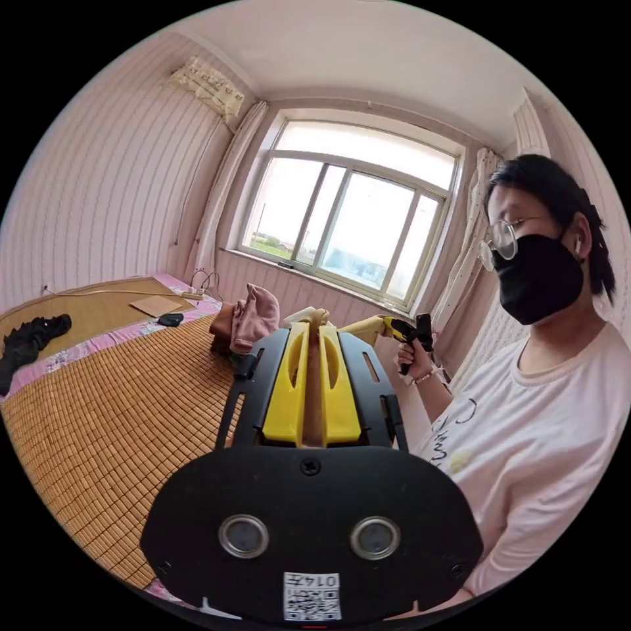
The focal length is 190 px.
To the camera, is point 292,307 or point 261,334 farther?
point 292,307

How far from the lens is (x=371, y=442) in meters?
0.057

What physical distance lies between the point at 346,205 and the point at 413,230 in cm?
70.5

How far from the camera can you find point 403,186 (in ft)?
4.726

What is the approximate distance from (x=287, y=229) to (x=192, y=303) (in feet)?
4.097

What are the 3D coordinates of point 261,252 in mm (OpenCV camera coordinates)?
(-627, -735, 1873)

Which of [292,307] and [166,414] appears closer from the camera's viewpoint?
[166,414]

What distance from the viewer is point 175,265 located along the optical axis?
1.687 meters

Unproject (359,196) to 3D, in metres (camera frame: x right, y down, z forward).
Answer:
(0.394, -1.239, 1.579)

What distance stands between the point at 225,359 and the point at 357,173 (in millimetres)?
2019

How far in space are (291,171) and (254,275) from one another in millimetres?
1290

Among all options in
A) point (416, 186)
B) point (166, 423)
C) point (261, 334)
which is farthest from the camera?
point (416, 186)

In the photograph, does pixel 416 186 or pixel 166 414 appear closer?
pixel 166 414

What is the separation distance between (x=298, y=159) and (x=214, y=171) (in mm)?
984

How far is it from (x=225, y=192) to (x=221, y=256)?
0.732 metres

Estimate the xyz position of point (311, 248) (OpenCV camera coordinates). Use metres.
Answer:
(-0.087, -0.736, 1.816)

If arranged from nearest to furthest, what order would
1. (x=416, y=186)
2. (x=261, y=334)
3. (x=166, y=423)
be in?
(x=166, y=423)
(x=261, y=334)
(x=416, y=186)

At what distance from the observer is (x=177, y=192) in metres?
1.290

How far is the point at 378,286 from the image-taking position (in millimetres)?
1737

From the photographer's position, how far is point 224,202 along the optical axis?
1662mm

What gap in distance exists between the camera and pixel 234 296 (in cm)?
192.2

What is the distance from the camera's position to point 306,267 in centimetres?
178.7

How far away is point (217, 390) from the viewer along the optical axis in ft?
1.904
